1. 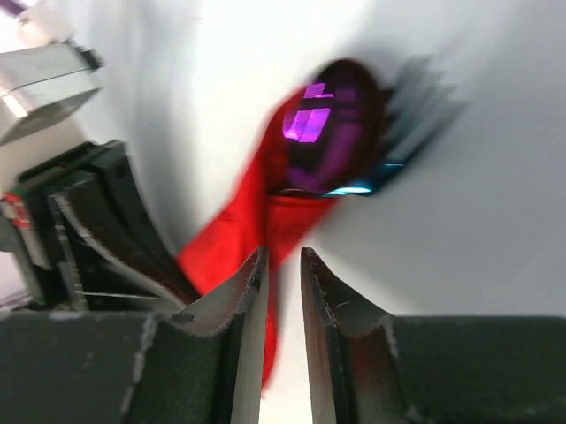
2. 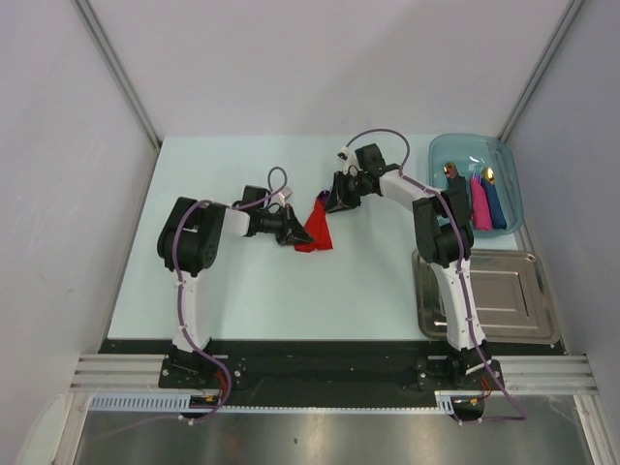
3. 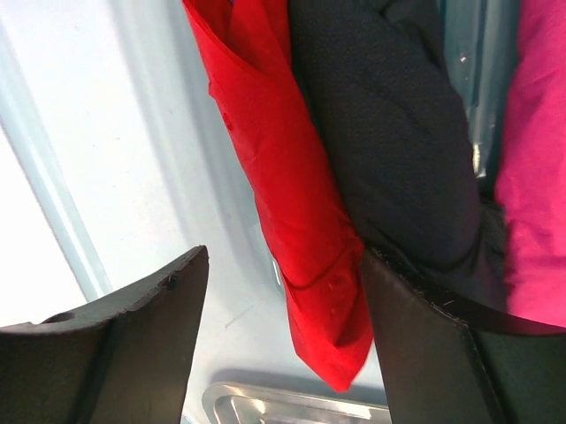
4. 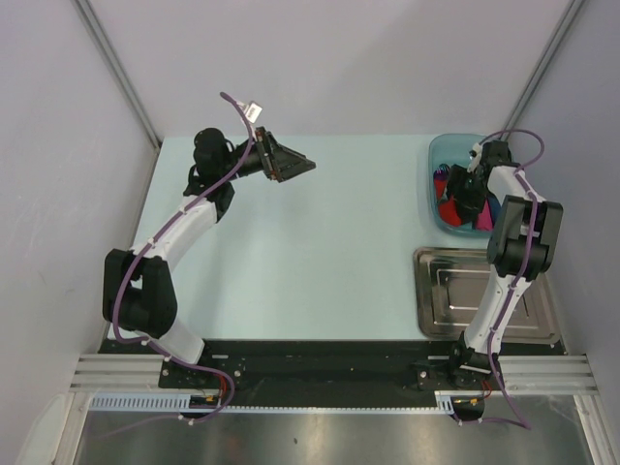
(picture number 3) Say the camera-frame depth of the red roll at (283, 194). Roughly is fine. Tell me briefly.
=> Looks like 5 inches.
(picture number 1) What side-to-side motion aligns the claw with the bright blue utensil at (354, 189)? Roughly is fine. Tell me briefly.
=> Roughly 1 inch right for the bright blue utensil at (354, 189).
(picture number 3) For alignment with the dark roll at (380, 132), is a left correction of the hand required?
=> No
